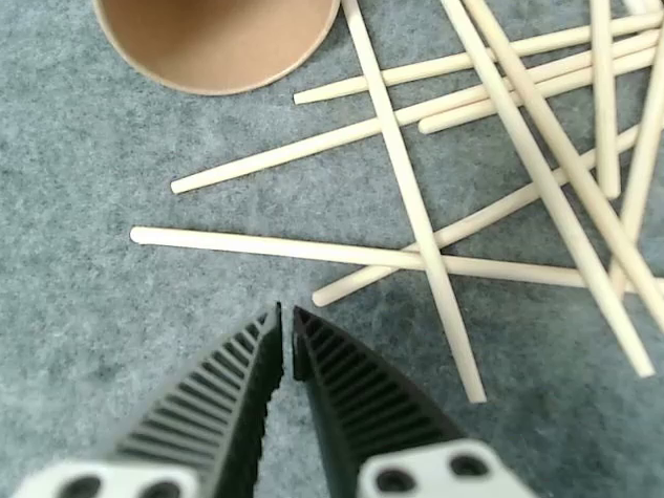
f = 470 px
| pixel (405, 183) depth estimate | 6.0 in. |
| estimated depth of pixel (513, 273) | 5.7 in. |
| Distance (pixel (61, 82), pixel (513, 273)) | 7.1 in. |
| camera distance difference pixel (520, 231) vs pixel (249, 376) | 1.8 in. |
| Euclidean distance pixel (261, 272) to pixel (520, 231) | 3.3 in. |
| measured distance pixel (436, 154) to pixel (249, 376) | 3.9 in. |
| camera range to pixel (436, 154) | 6.3 in. |
